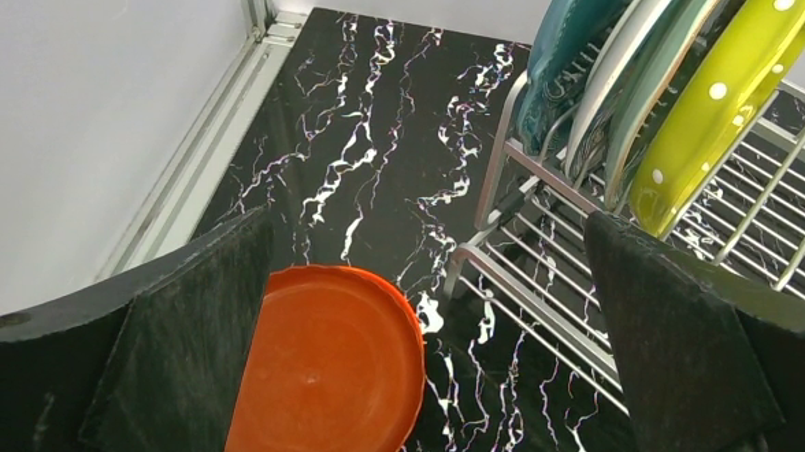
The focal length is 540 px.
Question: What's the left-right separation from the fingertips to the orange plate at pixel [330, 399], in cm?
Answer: 8.3 centimeters to the left

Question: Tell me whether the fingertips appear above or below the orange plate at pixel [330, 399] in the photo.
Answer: above

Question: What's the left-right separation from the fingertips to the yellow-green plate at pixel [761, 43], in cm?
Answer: 13.3 centimeters to the right

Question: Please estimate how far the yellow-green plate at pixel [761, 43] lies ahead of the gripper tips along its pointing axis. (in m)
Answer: approx. 0.095 meters

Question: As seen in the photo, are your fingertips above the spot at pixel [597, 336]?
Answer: yes

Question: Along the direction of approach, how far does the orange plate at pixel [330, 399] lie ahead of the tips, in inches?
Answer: approx. 1.7 inches

